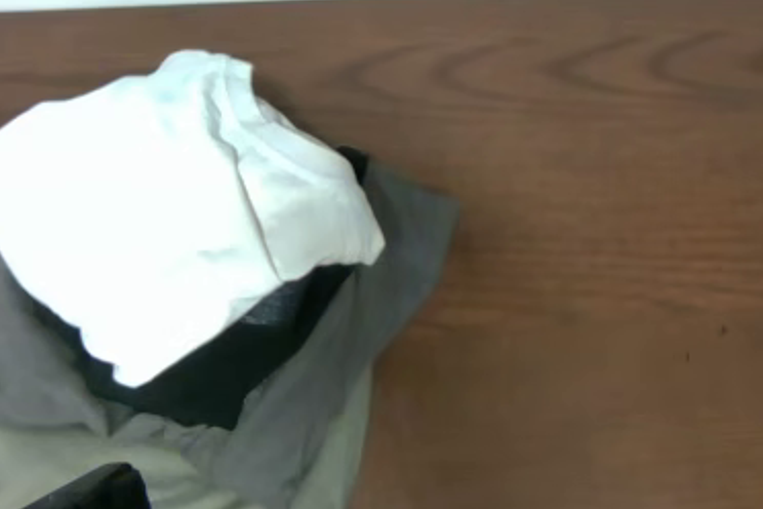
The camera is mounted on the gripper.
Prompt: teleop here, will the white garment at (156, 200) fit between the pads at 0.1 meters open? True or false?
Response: false

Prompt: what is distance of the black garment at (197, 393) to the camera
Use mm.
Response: 384 millimeters

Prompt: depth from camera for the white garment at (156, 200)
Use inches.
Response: 14.8 inches

